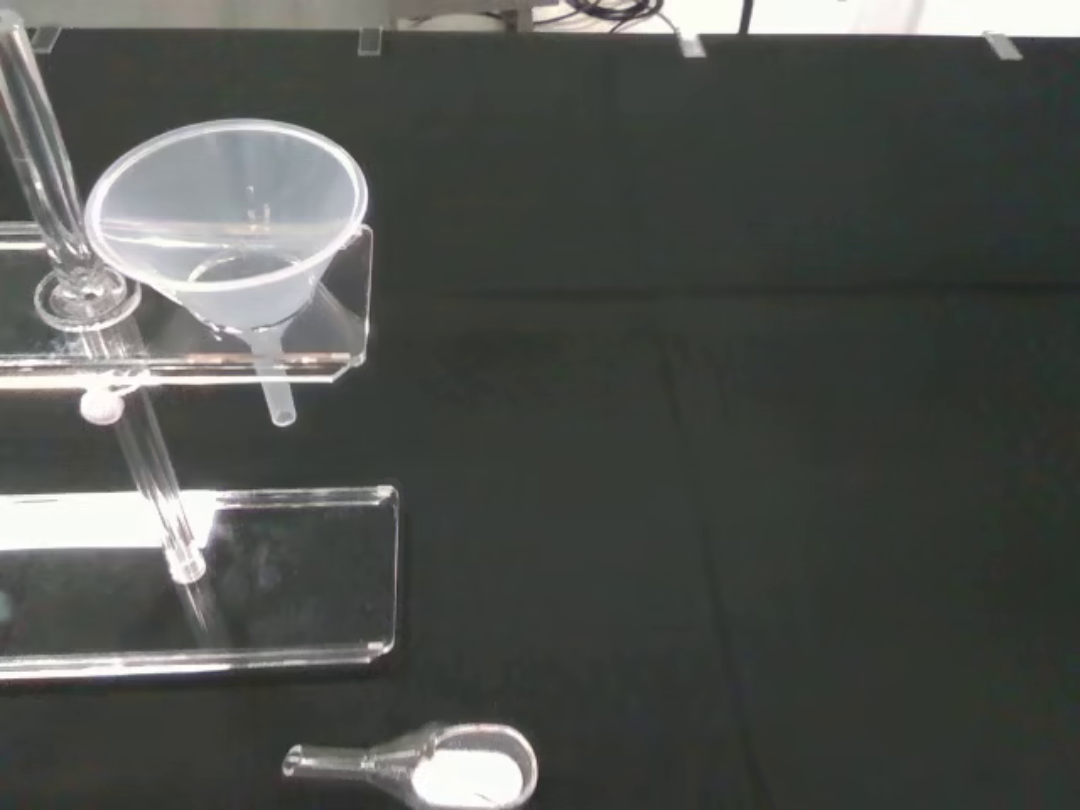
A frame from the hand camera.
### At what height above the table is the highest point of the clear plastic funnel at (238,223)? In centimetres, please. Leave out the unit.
22.3

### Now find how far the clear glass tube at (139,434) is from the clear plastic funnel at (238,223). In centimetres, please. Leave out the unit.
10.2

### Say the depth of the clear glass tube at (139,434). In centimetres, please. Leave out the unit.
41.9

